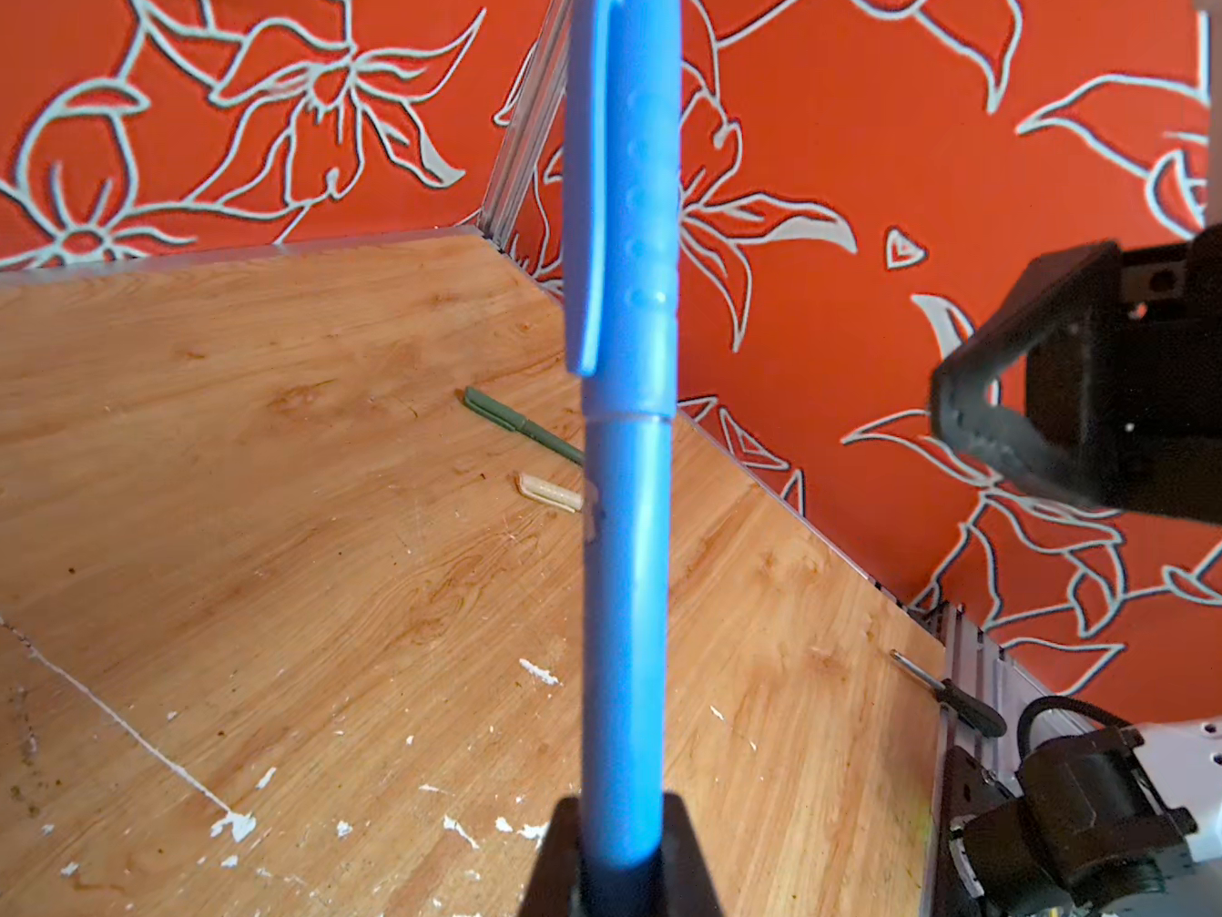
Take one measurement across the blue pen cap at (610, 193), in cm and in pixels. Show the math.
Actual size ≈ 1.5 cm
Edge pixels: (565, 193), (680, 193)
Size in the image = 680 - 565 = 115 px
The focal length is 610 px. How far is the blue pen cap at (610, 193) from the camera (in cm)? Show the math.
Distance from the camera = focal length × actual size / size in the image = 610 × 1.5 / 115 = 8.0 cm
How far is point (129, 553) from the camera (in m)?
0.331
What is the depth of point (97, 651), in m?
0.295
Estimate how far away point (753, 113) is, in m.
0.647
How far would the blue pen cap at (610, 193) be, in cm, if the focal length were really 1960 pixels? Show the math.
Distance from the camera = focal length × actual size / size in the image = 1960 × 1.5 / 115 = 25.6 cm
